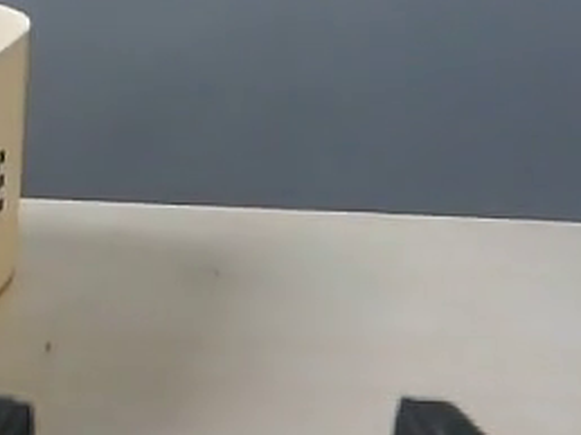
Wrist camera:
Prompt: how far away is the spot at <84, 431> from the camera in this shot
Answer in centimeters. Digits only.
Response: 48.1

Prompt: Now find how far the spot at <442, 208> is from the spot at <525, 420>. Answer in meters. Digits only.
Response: 0.526

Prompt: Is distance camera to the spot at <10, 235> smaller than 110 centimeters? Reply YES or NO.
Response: YES.

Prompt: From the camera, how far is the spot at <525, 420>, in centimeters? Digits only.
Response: 51.4

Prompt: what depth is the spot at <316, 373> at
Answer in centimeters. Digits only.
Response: 53.7

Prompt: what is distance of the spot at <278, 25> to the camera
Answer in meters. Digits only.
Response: 0.952

